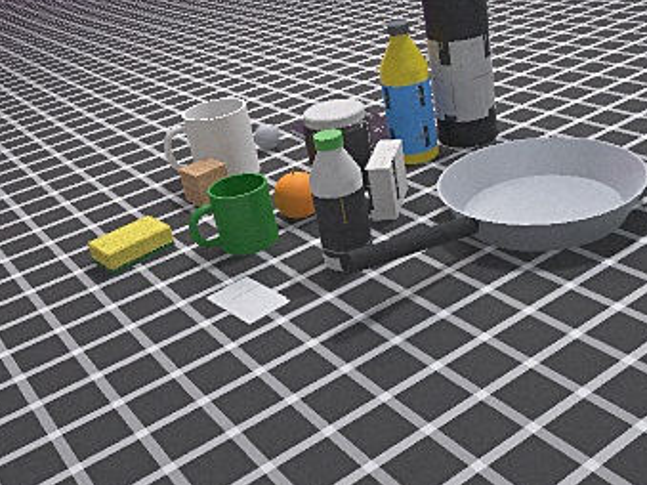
Question: what's the real distance the bottle near (459, 41) to the cube near (201, 180)
Report lengths in inches.
Answer: I'd say 15.5 in.

Question: In this picture, how far from the camera is the spot at (462, 176)? Report lengths in inches.
Answer: Depth: 39.9 in.

Question: Less than 100 in between the lens and the bottle near (459, 41)? Return a boolean.
Answer: True

Question: Depth of the spot at (365, 283) from the viewer? Report lengths in inches.
Answer: Maybe 34.8 in.

Question: Of the spot at (287, 134) and the cube near (201, 180), which one is farther from the camera?
Answer: That would be the spot at (287, 134).

Question: Which object lies further away from the lens, the spot at (504, 298) or the spot at (111, 253)?
Answer: The spot at (111, 253), it's more distant.

Question: What's the depth to the spot at (222, 302)? Report lengths in inches.
Answer: Close to 35.4 in.

Question: How far does the spot at (245, 220) lie from the point of view of this shot? Report lengths in inches.
Answer: About 38.2 in.

